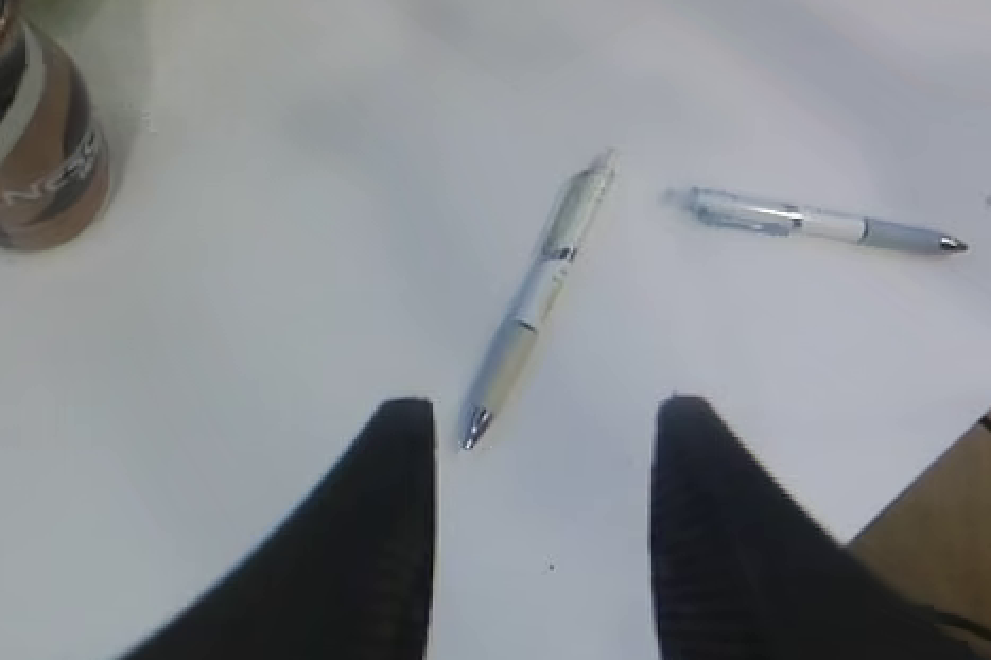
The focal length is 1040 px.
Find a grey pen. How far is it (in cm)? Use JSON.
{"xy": [584, 192], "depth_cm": 46.1}
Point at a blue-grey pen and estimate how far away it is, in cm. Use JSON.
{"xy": [711, 206], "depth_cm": 47.8}
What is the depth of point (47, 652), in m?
0.361
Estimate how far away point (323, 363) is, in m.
0.417
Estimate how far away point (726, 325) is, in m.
0.463
